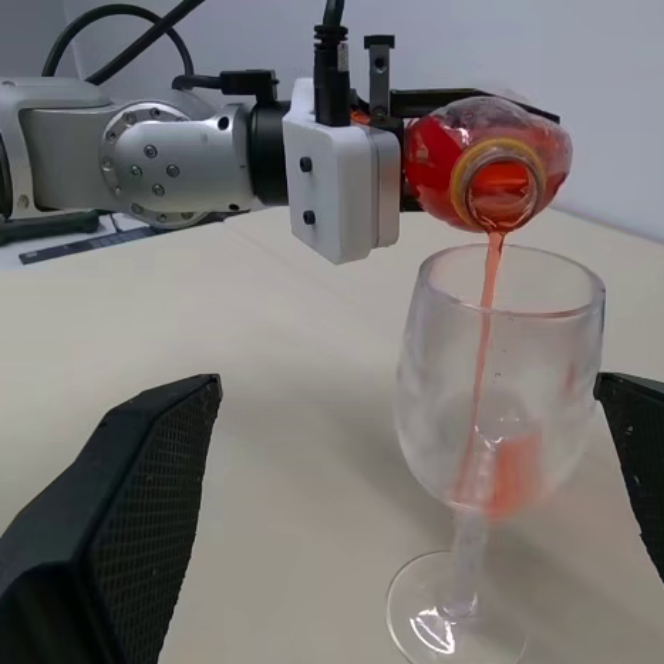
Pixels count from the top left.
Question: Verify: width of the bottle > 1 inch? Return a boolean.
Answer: True

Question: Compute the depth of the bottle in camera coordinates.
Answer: 7.4 inches

